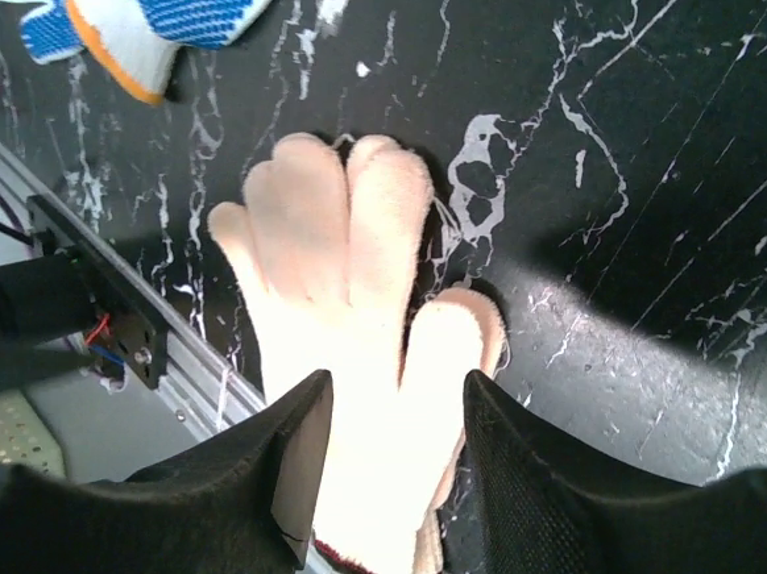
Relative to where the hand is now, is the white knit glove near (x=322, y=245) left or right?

left

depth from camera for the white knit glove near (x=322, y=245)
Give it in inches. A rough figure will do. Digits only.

8

